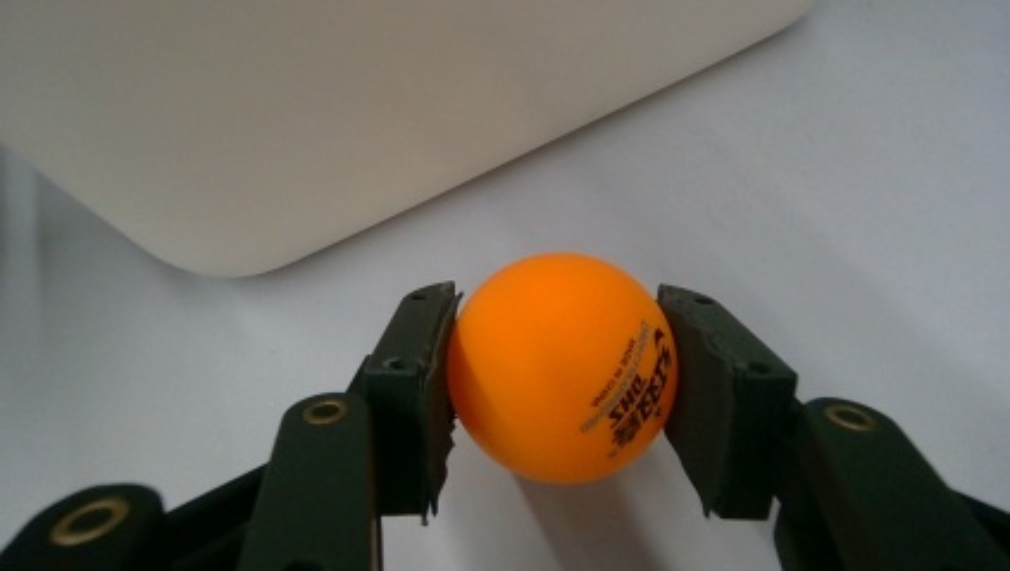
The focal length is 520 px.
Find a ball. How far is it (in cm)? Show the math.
Pixel: (563, 350)
Edge pixels: (560, 253), (560, 481)
Span in pixels = 481 - 253 = 228 px
True span: about 3.1 cm
Distance = focal length * true span / span in pixels = 520 * 3.1 / 228 = 7.1 cm
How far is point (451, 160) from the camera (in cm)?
14.6
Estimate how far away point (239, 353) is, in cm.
14.7
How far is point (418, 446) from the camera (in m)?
0.07
